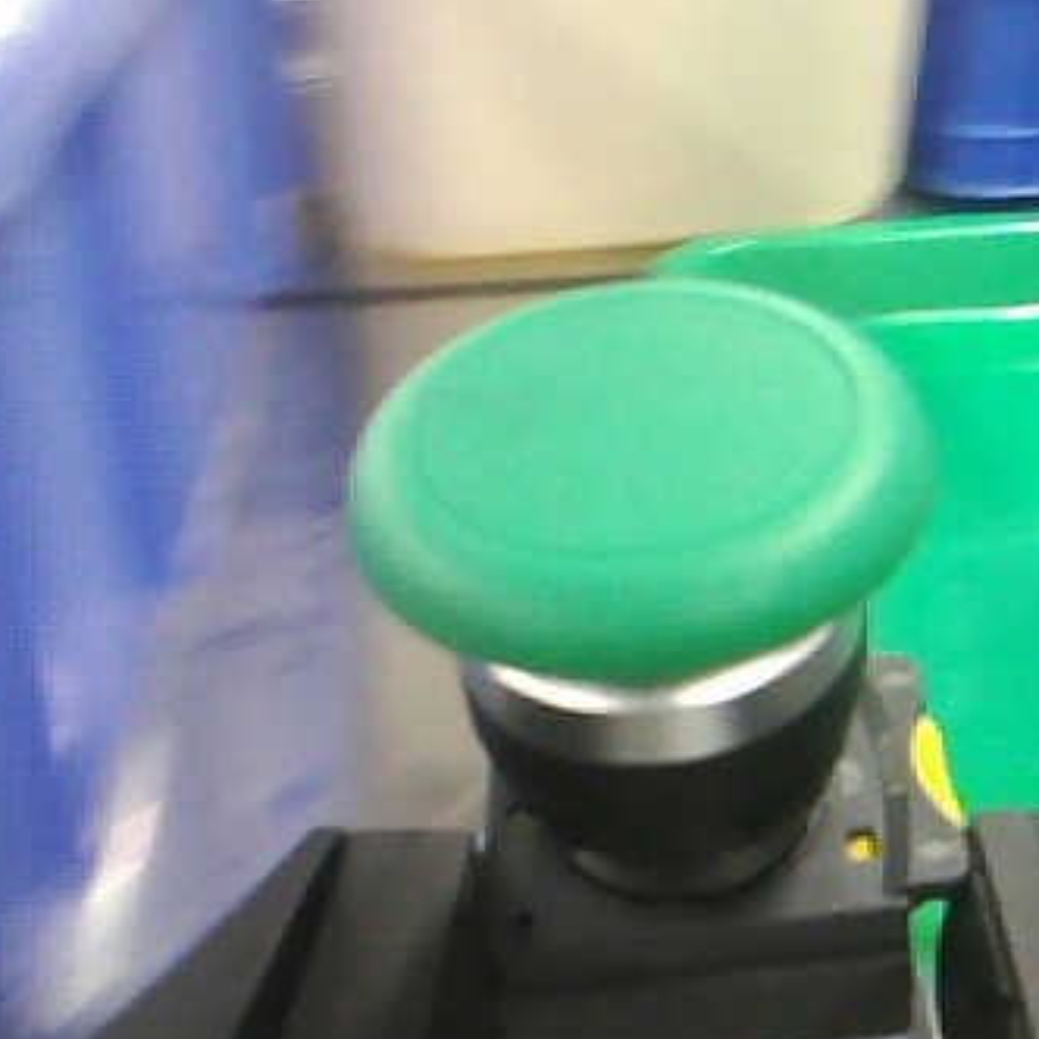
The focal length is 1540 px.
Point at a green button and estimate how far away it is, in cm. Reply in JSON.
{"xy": [636, 483], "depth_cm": 9.2}
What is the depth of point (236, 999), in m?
0.091
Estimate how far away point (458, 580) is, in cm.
8.8
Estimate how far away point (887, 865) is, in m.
0.111
